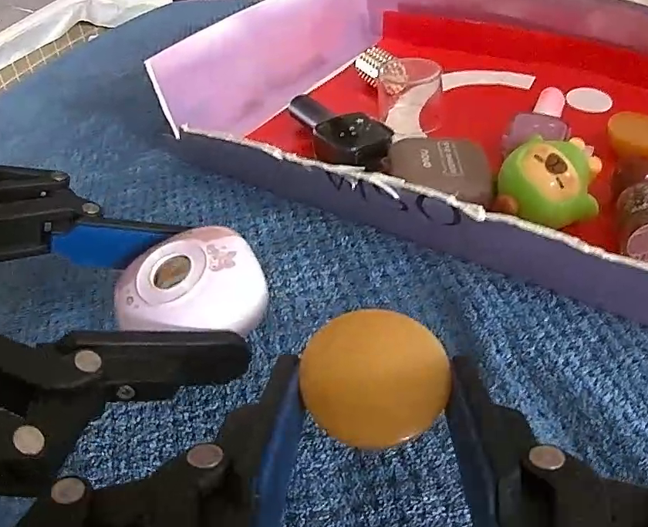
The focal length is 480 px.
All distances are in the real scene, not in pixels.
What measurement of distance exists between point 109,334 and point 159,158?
20.5 cm

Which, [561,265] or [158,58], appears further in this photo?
[158,58]

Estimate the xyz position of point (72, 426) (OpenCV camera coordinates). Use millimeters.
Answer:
(-59, 38, 95)

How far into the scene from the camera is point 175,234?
0.537 ft

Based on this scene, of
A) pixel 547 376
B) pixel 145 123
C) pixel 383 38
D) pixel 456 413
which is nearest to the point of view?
pixel 456 413

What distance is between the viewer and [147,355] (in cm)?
11.8

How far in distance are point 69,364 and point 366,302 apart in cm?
11.8

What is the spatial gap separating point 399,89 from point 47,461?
9.80 inches

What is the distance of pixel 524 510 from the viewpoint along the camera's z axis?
0.221ft

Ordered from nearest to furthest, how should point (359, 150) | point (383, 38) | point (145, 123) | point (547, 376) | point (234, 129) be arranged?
point (547, 376) < point (359, 150) < point (234, 129) < point (145, 123) < point (383, 38)

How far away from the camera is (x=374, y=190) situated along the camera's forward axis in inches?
7.24

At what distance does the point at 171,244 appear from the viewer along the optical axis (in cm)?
15.3

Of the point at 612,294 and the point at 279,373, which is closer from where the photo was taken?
the point at 279,373

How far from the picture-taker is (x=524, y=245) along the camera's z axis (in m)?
0.159

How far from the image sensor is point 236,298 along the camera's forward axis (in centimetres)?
13.9

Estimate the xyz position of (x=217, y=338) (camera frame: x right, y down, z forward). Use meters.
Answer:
(-0.030, 0.021, 0.130)

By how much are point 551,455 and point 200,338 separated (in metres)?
0.094

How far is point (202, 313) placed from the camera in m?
0.136

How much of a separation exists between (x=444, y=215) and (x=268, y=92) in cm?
19.9

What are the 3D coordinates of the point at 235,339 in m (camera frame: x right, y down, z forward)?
(-0.025, 0.022, 0.133)

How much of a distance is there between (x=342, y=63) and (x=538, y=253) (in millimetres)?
257

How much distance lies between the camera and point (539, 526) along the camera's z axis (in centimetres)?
6.4
